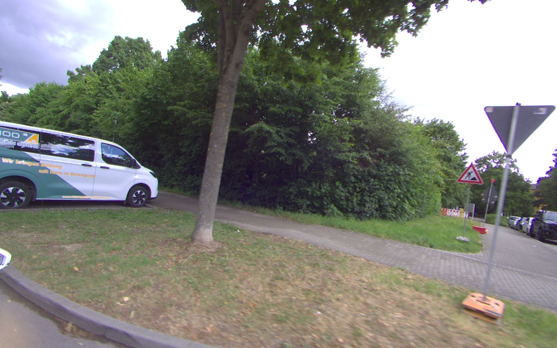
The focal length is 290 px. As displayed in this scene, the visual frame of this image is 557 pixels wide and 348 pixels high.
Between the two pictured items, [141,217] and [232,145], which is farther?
[232,145]

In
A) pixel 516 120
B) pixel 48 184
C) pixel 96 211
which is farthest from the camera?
pixel 96 211

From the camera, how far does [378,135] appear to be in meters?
12.7

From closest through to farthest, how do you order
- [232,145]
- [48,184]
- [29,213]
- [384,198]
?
[29,213] < [48,184] < [384,198] < [232,145]

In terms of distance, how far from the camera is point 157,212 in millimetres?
8963

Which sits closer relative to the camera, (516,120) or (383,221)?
(516,120)

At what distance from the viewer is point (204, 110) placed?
14018mm

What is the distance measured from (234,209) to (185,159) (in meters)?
5.85

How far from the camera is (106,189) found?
8.24 metres

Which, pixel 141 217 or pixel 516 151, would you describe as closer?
pixel 516 151

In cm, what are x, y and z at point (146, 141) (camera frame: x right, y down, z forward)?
(-849, -244, 1824)

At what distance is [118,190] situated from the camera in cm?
855

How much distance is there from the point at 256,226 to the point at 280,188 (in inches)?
202

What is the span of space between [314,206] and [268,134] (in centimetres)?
440

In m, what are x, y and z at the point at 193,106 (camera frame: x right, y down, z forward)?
(-4.06, -3.40, 13.43)

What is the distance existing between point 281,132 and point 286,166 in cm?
271

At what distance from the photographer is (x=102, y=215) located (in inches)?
288

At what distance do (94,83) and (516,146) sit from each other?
27.2 m

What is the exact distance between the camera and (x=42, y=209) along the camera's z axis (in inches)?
285

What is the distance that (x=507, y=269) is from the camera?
7038 millimetres

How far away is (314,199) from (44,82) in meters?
41.9

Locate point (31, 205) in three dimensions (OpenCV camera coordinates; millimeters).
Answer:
(-6460, 602, 7444)

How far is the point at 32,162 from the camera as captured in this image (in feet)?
22.1
